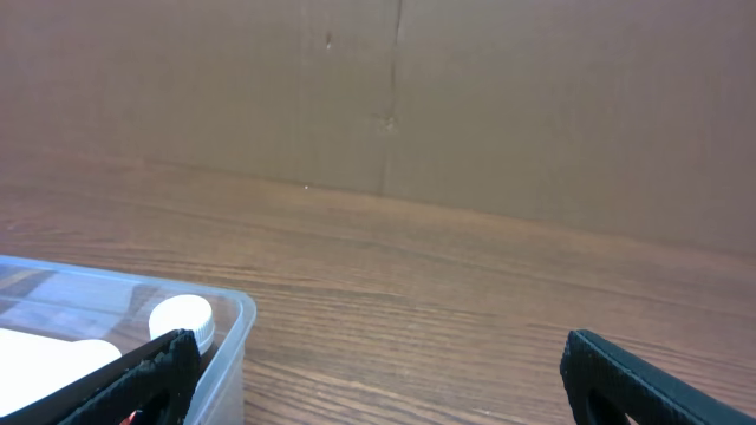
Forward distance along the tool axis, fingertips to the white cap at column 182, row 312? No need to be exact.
About 89 mm.
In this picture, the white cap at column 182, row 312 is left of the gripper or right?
Left.
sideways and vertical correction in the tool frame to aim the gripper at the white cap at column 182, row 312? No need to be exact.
102 mm left / 61 mm down.
